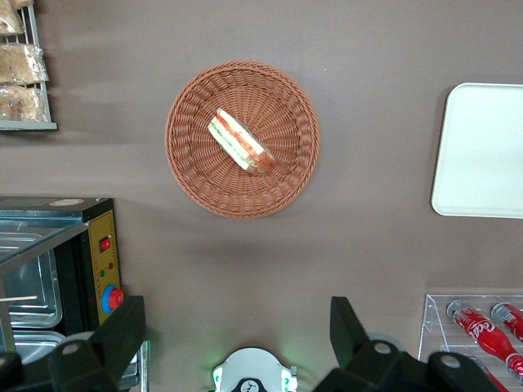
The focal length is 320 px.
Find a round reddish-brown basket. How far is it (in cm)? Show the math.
Pixel: (189, 167)
Endpoints: (243, 60), (243, 218)
Span in the image = 218 - 60 = 158 px
True span ≈ 29.1 cm
Distance from the camera = focal length * true span / span in the image = 320 * 29.1 / 158 = 58.9 cm
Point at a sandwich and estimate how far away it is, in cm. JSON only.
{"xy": [239, 143], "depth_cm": 54.6}
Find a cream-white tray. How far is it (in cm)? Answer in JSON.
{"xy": [482, 150], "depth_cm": 63.7}
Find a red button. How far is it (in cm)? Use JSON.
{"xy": [105, 244], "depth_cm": 64.0}
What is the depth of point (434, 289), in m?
0.711
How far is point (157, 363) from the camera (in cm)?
77.1
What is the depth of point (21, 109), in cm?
59.6
